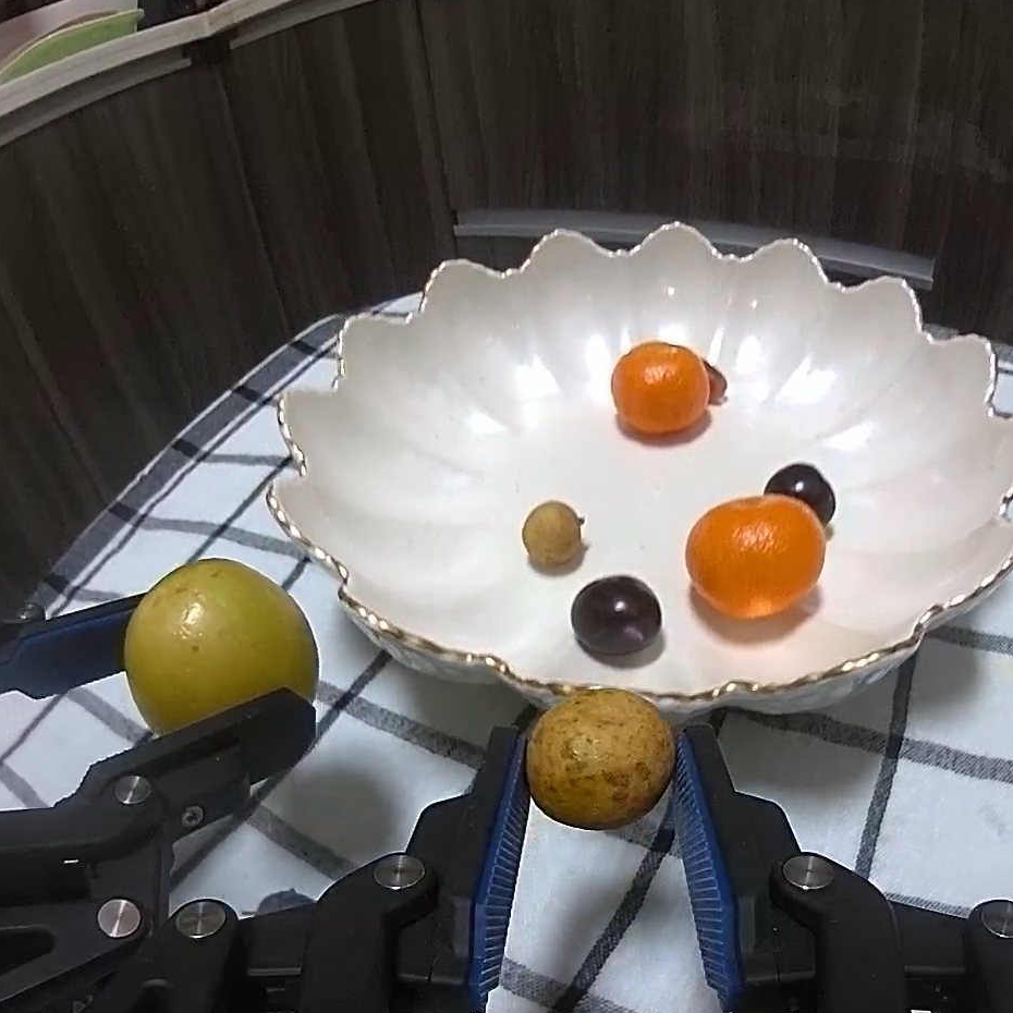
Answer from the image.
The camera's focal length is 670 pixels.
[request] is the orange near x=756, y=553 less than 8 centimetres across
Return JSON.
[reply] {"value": true}
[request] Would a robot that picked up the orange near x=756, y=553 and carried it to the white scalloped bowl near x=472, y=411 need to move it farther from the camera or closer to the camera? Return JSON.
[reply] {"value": "farther"}
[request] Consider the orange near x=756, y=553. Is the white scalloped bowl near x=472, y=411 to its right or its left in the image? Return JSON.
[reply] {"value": "left"}
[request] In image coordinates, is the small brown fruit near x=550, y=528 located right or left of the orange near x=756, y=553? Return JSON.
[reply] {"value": "left"}
